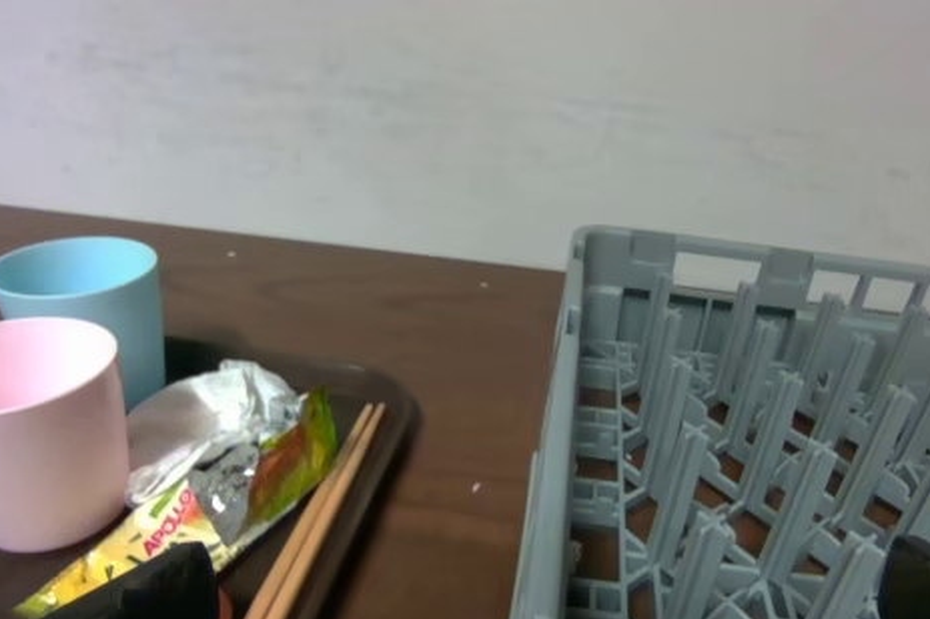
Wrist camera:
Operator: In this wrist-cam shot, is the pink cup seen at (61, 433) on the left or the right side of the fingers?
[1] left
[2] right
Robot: [1] left
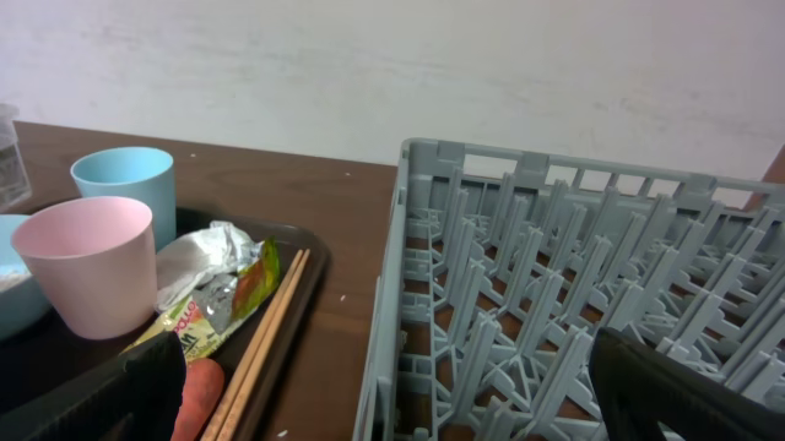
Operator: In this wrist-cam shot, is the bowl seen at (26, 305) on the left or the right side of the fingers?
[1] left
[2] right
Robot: [1] left
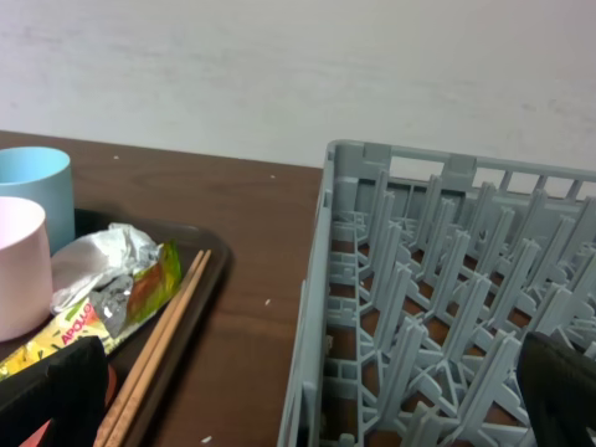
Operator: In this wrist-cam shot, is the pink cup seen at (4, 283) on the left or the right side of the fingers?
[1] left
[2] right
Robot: [1] left
